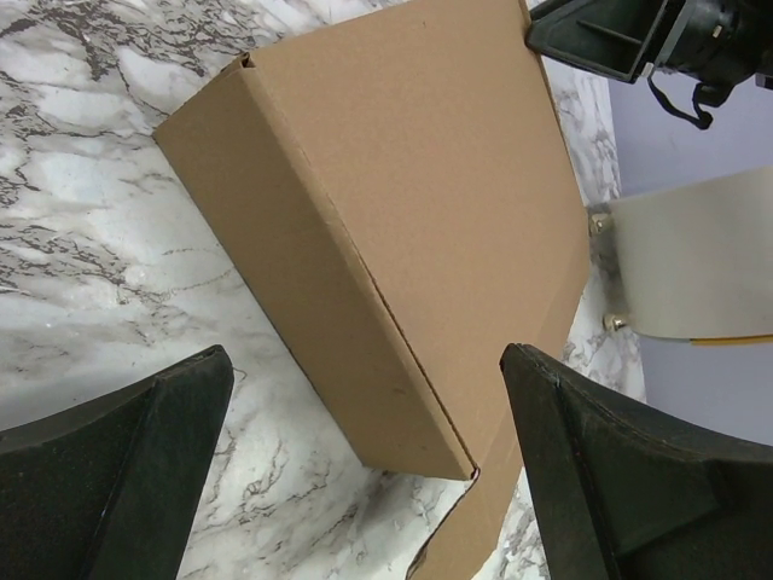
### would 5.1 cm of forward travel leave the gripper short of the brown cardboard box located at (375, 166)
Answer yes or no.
Yes.

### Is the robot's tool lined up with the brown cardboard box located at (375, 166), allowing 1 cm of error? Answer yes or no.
No.

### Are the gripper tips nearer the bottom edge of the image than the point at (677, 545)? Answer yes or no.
No.

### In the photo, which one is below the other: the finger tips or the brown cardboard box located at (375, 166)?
The finger tips.

